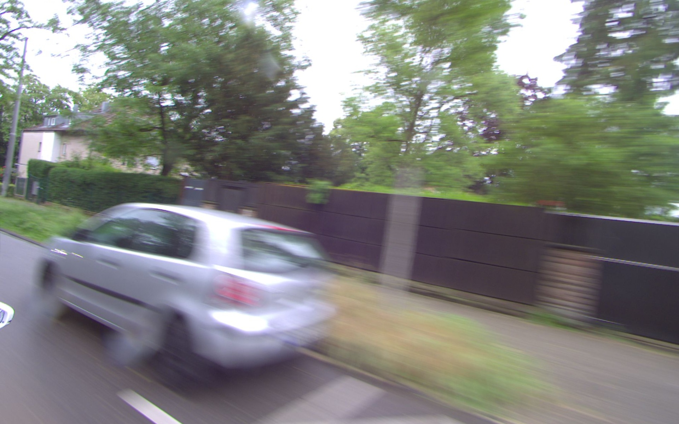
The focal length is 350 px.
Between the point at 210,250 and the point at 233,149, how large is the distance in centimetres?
942

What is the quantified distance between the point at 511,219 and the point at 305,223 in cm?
514

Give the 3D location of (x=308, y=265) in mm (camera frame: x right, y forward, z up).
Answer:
(-360, 3892, -469)

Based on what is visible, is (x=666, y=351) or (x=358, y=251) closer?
(x=666, y=351)

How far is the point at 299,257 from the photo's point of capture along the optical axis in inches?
153

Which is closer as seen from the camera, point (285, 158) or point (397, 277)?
point (397, 277)

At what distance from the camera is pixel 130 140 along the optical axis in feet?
49.1

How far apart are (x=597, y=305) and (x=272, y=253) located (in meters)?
6.36

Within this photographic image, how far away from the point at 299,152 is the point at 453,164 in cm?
1145

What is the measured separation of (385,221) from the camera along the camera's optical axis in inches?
330

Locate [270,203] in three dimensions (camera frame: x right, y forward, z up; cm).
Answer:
(-211, 1039, 51)

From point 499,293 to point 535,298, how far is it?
24.2 inches

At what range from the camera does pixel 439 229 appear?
7.69m

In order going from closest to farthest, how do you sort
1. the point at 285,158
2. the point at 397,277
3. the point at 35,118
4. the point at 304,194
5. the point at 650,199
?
the point at 397,277, the point at 650,199, the point at 304,194, the point at 285,158, the point at 35,118

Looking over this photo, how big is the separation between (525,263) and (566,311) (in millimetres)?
1045

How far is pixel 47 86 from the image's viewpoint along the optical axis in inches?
1948

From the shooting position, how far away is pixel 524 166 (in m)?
8.45

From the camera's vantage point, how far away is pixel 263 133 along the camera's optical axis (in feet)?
40.3

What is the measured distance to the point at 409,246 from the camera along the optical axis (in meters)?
8.04

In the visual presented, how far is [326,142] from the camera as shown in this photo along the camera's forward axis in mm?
14655

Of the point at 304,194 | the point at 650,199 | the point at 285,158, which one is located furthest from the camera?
the point at 285,158

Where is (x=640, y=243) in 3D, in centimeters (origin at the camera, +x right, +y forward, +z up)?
(539, 628, -38)

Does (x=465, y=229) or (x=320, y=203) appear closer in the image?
(x=465, y=229)
